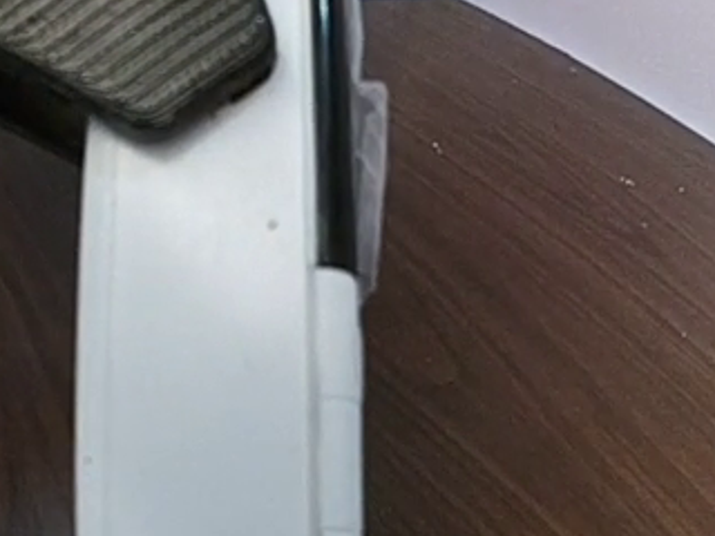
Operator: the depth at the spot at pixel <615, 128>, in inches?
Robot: roughly 23.1 inches
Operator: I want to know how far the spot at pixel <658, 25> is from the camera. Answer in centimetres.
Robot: roughly 66.9 centimetres
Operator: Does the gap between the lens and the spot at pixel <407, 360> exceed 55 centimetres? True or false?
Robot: false
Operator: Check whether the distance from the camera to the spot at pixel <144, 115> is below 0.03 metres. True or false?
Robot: false
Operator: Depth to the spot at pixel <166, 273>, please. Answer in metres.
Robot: roughly 0.062 metres
